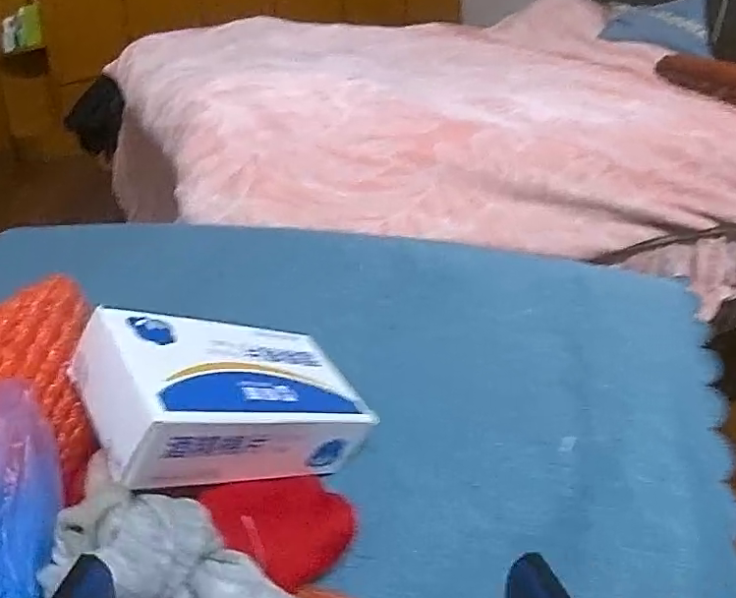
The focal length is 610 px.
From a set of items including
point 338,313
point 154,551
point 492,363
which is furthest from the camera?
point 338,313

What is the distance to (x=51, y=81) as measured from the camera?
8.414ft

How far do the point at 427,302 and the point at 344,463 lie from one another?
0.144 m

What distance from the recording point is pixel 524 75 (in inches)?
43.13

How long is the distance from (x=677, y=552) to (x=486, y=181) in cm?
49.0

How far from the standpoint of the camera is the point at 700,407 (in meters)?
0.286

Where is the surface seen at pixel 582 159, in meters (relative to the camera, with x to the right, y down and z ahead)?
(0.260, -0.176, 0.691)

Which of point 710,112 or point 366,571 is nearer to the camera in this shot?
point 366,571

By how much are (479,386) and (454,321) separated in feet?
0.197

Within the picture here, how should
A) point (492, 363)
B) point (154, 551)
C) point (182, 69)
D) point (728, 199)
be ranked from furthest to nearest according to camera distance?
1. point (182, 69)
2. point (728, 199)
3. point (492, 363)
4. point (154, 551)

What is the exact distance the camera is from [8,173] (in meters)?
2.632

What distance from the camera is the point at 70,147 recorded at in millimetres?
2800

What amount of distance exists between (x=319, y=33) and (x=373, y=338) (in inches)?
60.30

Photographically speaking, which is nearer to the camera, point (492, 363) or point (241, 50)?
point (492, 363)

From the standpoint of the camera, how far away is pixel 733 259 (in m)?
0.849

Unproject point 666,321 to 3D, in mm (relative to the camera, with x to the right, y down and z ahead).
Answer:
(192, 7, 355)

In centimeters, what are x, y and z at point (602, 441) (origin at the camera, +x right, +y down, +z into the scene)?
(11.0, 6.1, 25.9)

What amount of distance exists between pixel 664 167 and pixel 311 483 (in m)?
0.726

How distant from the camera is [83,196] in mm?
2186

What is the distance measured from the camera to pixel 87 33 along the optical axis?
251.6 cm

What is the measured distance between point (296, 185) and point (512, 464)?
0.393 meters

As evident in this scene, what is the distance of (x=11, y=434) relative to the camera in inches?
5.96
